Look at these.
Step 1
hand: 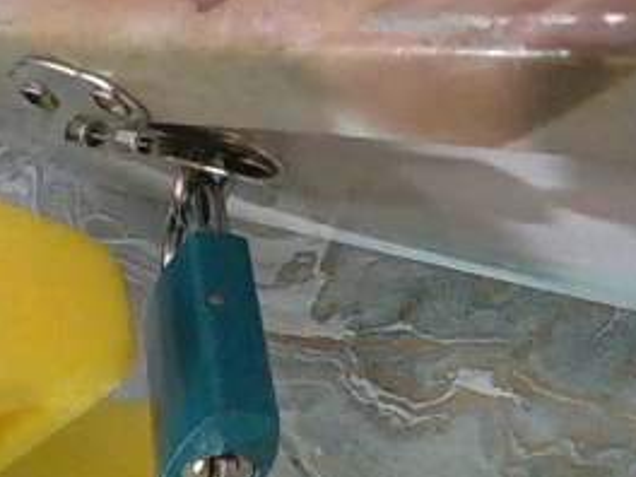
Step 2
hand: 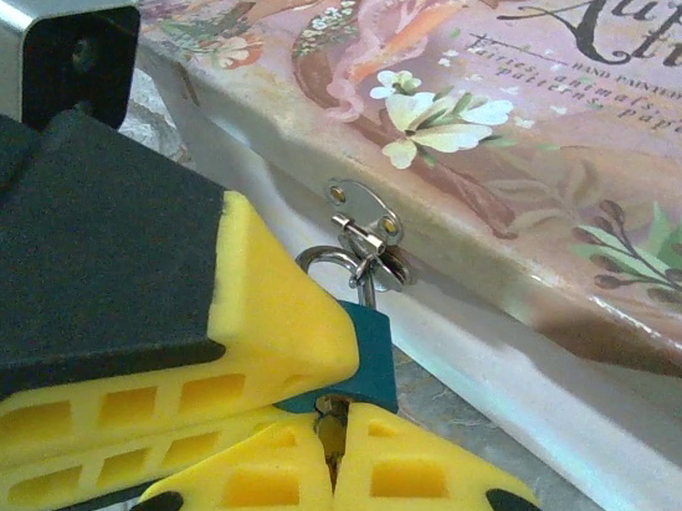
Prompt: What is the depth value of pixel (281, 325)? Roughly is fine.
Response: 8 cm.

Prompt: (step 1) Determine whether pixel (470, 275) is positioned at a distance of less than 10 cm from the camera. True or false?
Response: False.

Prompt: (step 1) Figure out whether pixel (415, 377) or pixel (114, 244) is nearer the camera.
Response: Pixel (415, 377).

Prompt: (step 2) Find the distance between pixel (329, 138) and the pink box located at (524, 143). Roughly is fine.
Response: 4 cm.

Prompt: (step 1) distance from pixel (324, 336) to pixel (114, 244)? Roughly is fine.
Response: 7 cm.

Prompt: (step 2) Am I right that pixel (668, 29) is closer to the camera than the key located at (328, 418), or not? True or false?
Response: False.

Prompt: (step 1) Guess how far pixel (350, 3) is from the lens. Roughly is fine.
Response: 7 cm.

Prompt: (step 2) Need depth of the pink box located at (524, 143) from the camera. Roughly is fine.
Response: 10 cm.

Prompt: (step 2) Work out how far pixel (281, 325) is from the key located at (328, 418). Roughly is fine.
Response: 2 cm.

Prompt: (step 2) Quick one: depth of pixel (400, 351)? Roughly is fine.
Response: 17 cm.

